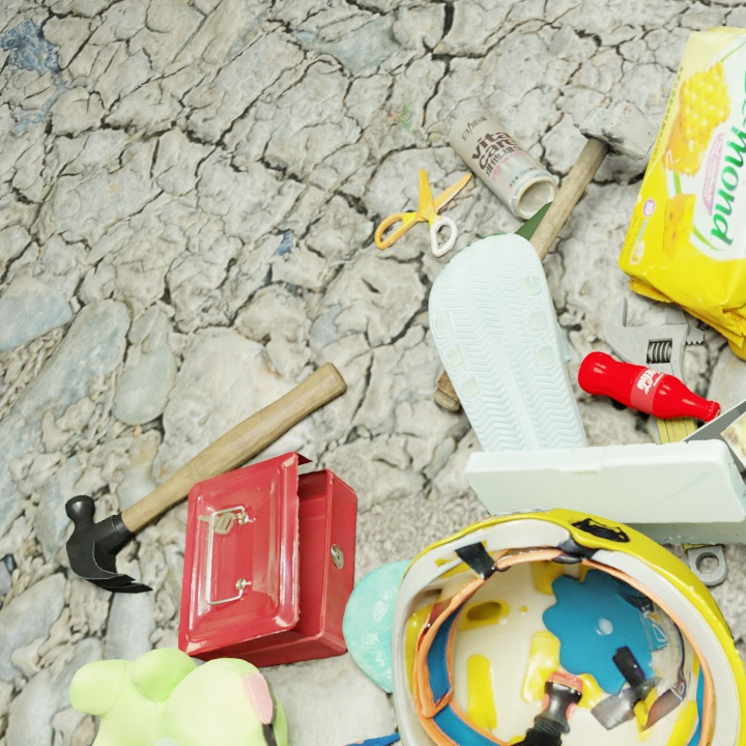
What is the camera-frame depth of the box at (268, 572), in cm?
80.7
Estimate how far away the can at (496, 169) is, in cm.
96.3
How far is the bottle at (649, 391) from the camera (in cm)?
76.5
